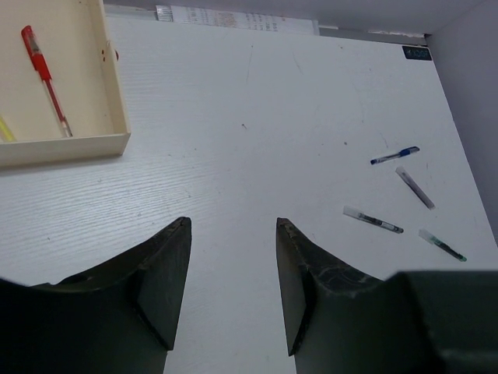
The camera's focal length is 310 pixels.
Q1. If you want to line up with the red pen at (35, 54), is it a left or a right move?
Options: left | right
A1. left

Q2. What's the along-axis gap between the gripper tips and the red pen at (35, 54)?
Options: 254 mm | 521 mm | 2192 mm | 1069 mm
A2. 254 mm

